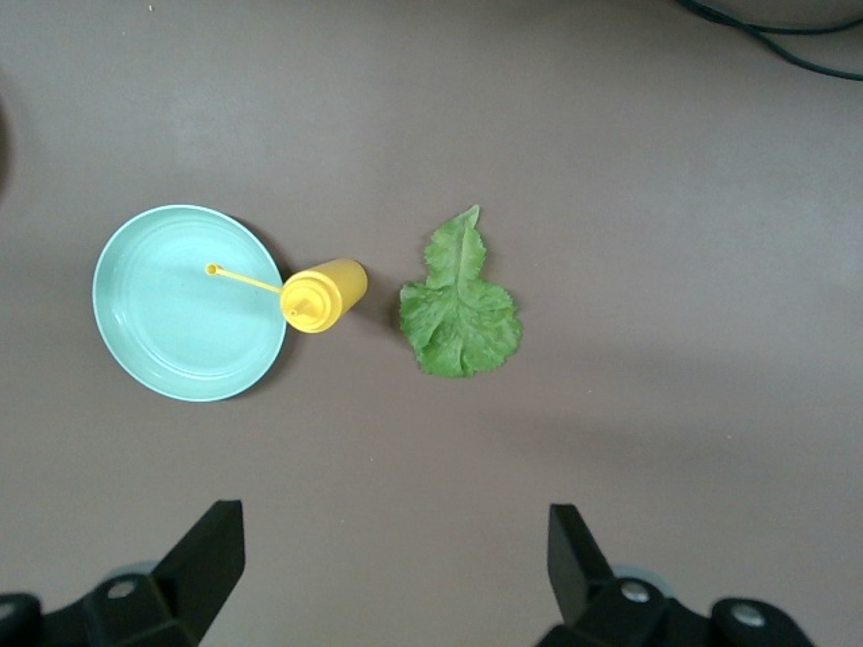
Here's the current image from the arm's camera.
> When the yellow squeeze bottle near (320, 294) and the ruffled green lettuce leaf are slid together sideways, which edge of the ruffled green lettuce leaf makes contact, left or right?
left
> A robot computes the horizontal offset from the yellow squeeze bottle near (320, 294) to the ruffled green lettuce leaf in image pixels, with x increasing rightward. Is that offset negative or positive?
positive
